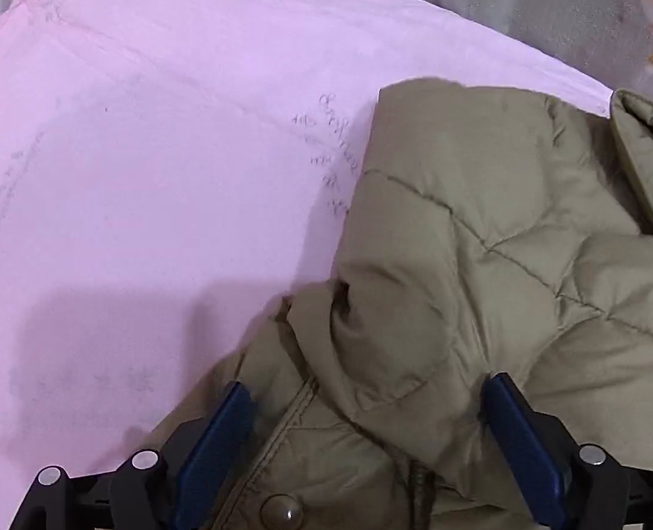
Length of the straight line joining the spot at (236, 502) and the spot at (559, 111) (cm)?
About 25.2 cm
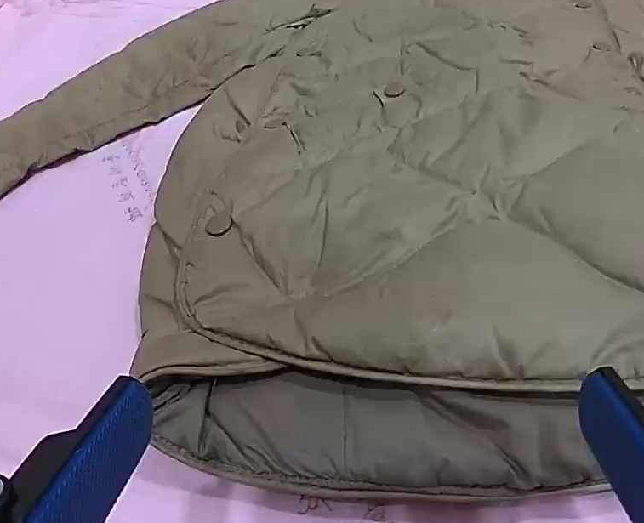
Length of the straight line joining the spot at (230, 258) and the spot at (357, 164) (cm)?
About 7.5 cm
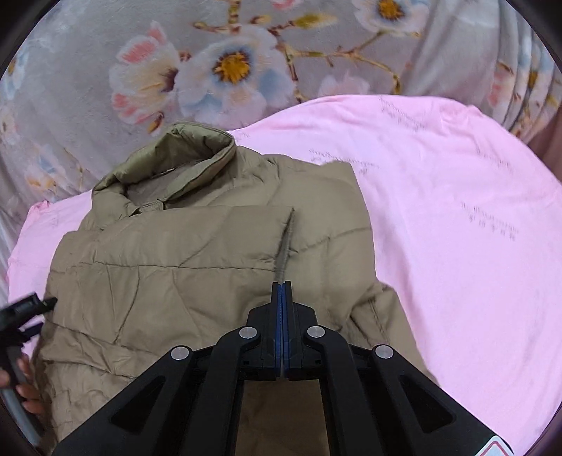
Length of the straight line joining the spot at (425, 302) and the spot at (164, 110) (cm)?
About 48.6 cm
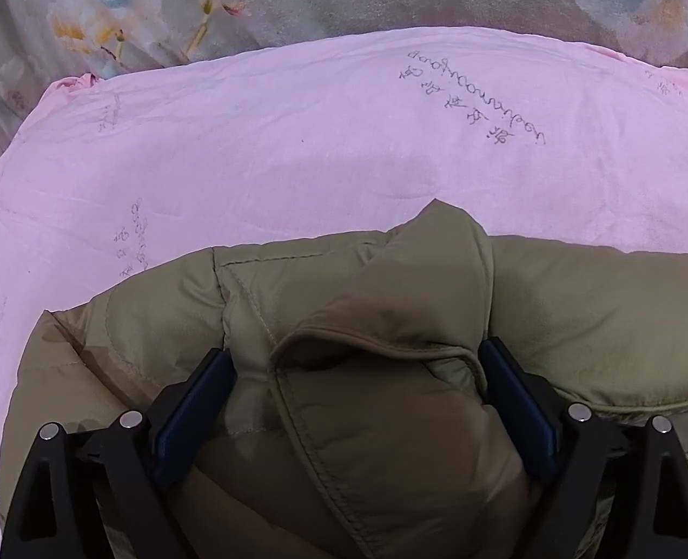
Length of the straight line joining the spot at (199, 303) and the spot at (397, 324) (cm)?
About 7.4 cm
